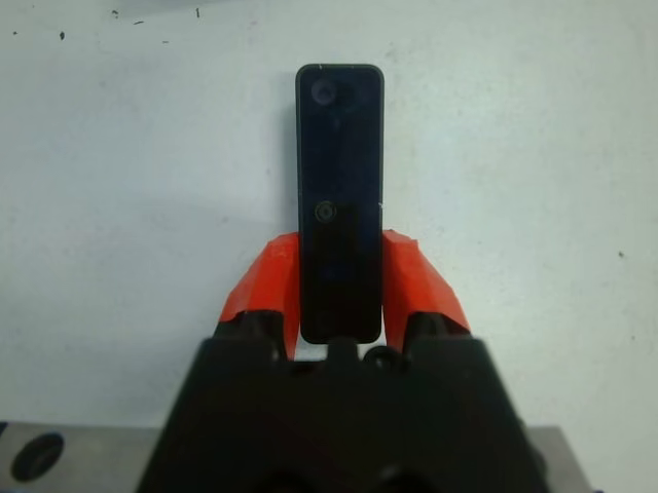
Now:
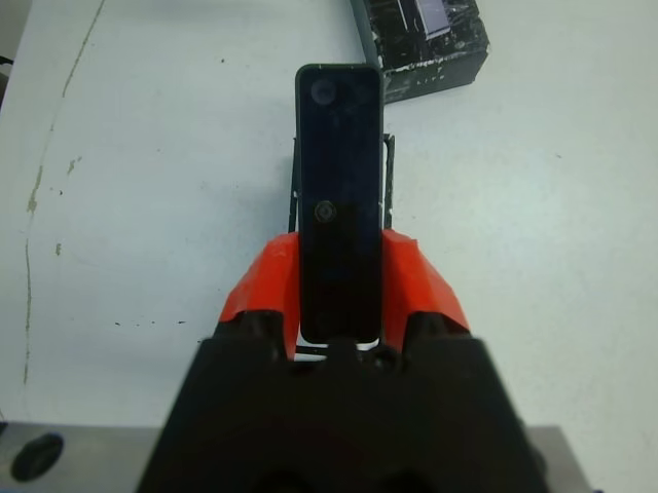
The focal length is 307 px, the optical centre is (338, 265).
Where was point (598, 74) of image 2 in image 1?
out of view
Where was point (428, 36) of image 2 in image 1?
out of view
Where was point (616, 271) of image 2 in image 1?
out of view
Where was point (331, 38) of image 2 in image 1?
out of view
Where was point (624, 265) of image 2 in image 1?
out of view
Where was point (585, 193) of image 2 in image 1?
out of view
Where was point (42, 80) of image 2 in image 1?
out of view
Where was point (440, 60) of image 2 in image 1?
out of view
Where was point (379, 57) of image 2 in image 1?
out of view
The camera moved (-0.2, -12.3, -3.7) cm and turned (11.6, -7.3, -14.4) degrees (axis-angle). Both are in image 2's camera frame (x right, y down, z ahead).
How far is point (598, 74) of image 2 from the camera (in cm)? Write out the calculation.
Same point in image 1: out of view, so can't triangulate
Depth ~ 16.9 cm
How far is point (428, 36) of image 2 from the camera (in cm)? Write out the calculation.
Same point in image 1: out of view, so can't triangulate
Depth ~ 14.8 cm
